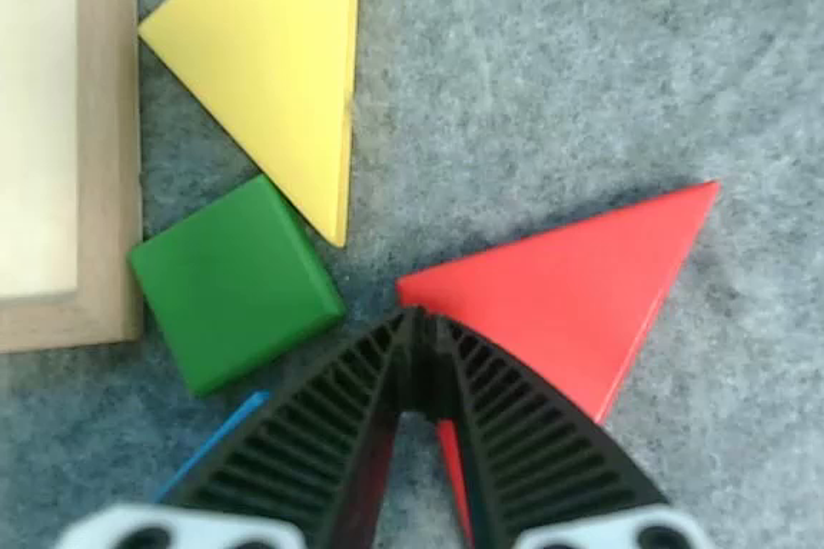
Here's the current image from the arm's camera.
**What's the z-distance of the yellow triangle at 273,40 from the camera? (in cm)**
14.2 cm

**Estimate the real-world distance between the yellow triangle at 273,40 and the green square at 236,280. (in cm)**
5.3 cm

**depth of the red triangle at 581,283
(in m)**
0.127 m

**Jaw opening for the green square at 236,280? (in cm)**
3.5 cm

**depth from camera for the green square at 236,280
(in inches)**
5.3 in

